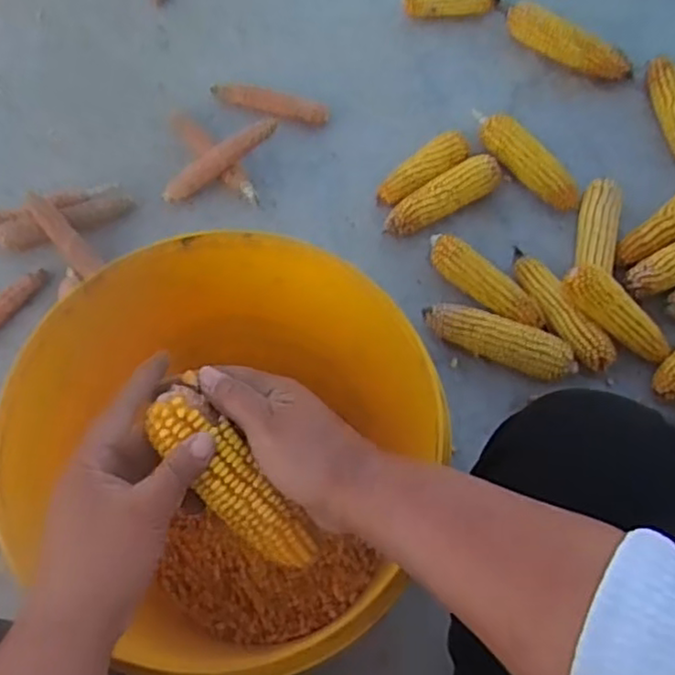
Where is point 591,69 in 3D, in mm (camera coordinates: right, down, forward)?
(366, -386, 1001)

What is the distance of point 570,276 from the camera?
79.9cm

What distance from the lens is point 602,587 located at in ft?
0.963

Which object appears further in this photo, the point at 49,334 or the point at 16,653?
the point at 49,334

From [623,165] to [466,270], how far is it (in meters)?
0.312

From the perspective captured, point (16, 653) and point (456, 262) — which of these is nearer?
point (16, 653)

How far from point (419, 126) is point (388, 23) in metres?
0.201

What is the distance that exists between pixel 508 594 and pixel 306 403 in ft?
0.462

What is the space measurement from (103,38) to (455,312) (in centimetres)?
68.6

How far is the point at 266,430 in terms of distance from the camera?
36.2 cm

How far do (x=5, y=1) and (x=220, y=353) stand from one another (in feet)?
2.571

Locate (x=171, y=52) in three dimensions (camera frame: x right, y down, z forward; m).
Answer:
(-0.248, -0.425, 1.034)

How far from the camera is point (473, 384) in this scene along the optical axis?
31.00 inches

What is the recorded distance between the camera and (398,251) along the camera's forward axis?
0.897m

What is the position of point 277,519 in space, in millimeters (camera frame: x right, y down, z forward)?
(-33, 99, 377)

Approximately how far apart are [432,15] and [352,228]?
0.385 metres

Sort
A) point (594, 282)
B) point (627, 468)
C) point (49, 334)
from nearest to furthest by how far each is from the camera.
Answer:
1. point (627, 468)
2. point (49, 334)
3. point (594, 282)

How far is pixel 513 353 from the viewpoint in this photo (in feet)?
2.578

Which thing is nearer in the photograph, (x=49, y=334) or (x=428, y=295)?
(x=49, y=334)

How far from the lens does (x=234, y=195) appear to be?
36.18 inches

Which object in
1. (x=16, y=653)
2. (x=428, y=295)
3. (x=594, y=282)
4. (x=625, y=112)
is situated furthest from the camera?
(x=625, y=112)

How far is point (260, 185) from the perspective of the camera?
0.948 m

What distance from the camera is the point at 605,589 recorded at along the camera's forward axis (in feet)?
0.959
